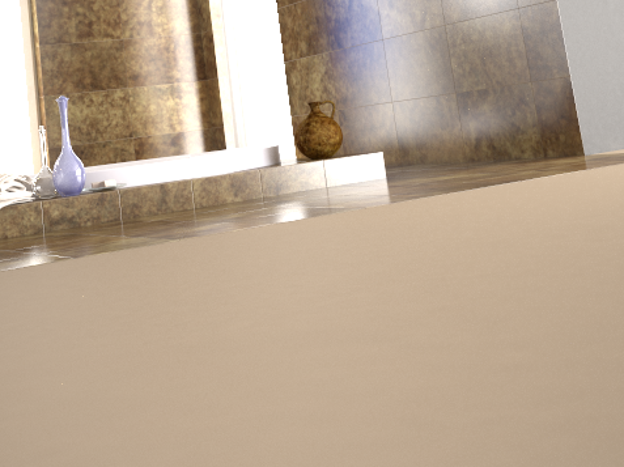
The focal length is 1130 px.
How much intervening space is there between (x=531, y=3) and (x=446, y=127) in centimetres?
97

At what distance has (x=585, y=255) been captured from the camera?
7.03 feet

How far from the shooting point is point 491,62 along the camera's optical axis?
18.8ft

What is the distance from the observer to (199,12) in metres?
8.48

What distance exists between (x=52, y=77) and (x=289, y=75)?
1.75m

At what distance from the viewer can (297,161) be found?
559 centimetres

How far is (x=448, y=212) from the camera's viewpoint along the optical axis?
333 cm

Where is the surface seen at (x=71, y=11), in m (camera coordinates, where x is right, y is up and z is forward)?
(-1.72, 1.53, 7.98)

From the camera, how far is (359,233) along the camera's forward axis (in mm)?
3055

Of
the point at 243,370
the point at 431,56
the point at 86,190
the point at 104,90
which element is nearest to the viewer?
the point at 243,370

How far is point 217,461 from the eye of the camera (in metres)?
1.13

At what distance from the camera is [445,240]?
2.66 meters

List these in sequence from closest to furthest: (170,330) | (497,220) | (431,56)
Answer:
(170,330)
(497,220)
(431,56)

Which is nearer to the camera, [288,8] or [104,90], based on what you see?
[288,8]

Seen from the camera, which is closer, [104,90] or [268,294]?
[268,294]

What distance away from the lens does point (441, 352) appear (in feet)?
4.84

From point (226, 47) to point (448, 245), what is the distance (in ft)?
18.8

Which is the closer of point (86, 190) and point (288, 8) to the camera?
point (86, 190)

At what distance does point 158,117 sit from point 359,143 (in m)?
2.04

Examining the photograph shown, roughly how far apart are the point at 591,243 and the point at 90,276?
3.92ft

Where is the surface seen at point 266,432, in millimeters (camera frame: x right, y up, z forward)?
(-46, -186, 1209)

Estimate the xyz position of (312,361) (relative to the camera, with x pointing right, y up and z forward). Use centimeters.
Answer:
(0, -15, 152)

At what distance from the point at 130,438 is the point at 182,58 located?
7.37m
